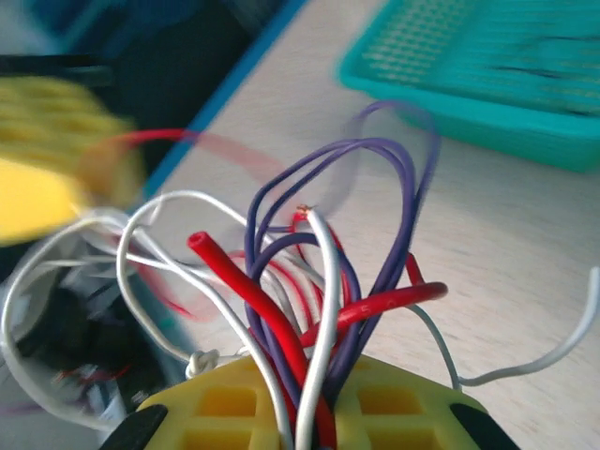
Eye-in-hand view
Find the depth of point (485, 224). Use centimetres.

It's roughly 32.2cm from the lens.

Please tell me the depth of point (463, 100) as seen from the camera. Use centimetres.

Close to 26.4cm.

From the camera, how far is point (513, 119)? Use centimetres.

Maybe 23.6cm.

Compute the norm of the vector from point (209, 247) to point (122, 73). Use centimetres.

Around 71.0cm, point to point.

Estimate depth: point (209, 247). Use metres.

Estimated at 0.063m.

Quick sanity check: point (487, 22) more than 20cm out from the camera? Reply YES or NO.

YES

